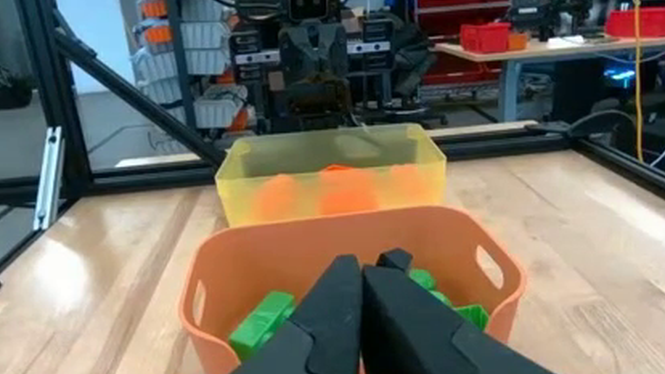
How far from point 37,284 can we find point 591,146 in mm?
703

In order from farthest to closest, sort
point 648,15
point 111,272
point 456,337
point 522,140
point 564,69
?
point 564,69 → point 648,15 → point 522,140 → point 111,272 → point 456,337

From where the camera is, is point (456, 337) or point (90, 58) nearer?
point (456, 337)

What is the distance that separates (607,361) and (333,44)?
0.37 m

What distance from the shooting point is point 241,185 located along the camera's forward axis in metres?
0.55

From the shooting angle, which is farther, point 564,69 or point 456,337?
point 564,69

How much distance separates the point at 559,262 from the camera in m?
0.47

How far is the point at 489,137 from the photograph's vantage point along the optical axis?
0.80 m

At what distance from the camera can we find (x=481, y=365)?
63 millimetres

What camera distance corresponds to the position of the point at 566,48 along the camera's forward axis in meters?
2.47

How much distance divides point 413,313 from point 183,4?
2949 millimetres

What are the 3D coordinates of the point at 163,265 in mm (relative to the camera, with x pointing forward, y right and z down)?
(516, -171, 79)

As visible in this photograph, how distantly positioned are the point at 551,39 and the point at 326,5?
244.0 cm

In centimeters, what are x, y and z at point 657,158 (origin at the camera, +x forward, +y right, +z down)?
(287.4, 174.1, -15.6)

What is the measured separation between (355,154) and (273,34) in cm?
21.1

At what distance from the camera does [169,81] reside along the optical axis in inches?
116.22

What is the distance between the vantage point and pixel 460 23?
3.68 m

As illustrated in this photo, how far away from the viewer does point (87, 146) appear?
2.614 ft

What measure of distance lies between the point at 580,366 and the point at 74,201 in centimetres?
66.1

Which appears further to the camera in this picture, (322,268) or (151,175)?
(151,175)

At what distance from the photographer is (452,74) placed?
3868 millimetres

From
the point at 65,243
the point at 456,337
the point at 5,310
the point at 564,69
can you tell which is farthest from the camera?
the point at 564,69

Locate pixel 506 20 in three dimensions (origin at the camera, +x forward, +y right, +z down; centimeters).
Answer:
(271.0, 88.9, -85.7)
